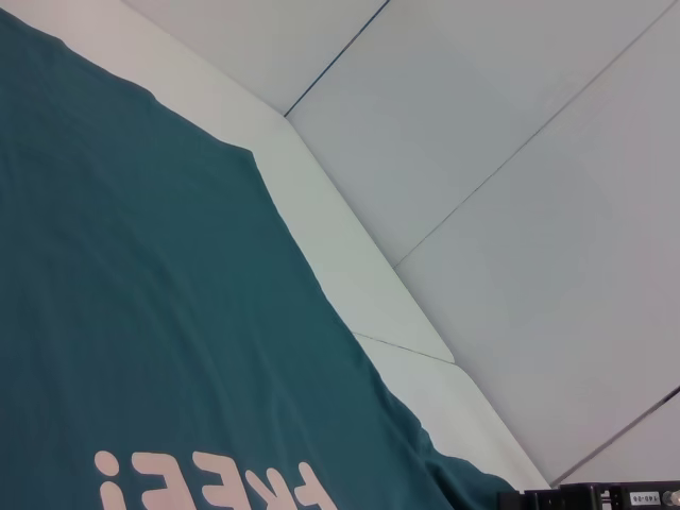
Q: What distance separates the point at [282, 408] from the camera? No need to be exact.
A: 46 cm.
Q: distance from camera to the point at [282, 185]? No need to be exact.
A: 87 cm.
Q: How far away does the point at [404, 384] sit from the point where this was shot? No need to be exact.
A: 69 cm.
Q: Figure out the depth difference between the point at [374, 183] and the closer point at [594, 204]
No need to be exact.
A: 21 cm.
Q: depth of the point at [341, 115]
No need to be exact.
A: 113 cm.
